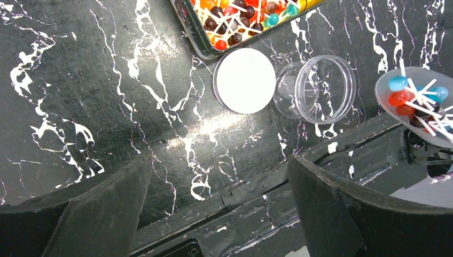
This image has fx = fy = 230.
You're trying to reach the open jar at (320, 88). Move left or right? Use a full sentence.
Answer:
To line up with the open jar at (320, 88), the gripper must shift right.
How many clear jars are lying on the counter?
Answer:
There is one clear jar on the counter.
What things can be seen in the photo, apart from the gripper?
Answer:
A tray of lollipops, a round lid, a clear jar, a bowl of lollipops and a marbled counter.
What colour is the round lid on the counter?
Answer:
The round lid is white.
